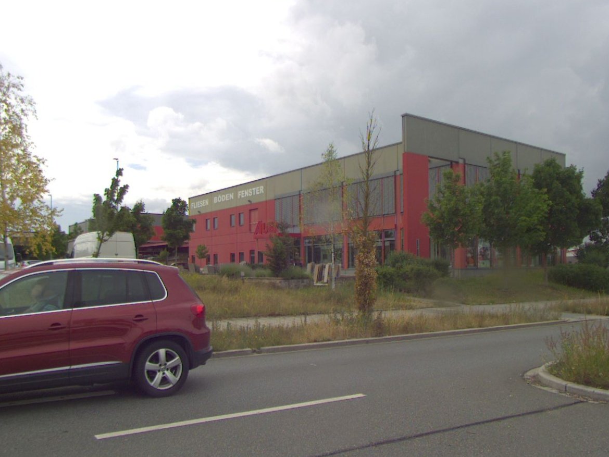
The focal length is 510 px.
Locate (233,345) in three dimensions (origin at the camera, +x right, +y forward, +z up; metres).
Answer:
(-0.94, 6.60, -1.47)

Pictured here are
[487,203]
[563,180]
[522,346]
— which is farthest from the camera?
[563,180]

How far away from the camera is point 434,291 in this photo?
2744 centimetres

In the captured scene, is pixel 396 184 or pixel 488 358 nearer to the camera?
pixel 488 358

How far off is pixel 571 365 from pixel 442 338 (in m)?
5.13

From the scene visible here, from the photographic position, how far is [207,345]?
6.59m

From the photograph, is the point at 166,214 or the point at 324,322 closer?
the point at 324,322

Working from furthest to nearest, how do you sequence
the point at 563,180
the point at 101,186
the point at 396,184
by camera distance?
the point at 396,184 > the point at 563,180 > the point at 101,186

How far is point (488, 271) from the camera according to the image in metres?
36.7

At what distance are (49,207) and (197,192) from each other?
197ft

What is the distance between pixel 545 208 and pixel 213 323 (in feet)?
104

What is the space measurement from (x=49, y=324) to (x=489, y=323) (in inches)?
481

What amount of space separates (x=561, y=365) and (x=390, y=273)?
886 inches

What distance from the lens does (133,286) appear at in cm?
605

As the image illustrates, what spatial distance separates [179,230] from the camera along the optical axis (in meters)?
34.8

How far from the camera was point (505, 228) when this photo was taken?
30.1 meters

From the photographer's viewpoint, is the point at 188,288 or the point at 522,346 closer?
the point at 188,288

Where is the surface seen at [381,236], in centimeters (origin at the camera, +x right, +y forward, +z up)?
(688, 4696, -76)

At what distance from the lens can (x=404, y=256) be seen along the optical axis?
31.8 m

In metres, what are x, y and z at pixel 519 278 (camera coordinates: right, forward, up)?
(14.29, 35.12, -3.25)

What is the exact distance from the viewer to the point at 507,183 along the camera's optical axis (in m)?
30.6

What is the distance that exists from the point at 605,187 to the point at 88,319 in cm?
4544

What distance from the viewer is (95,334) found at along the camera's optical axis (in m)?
5.64
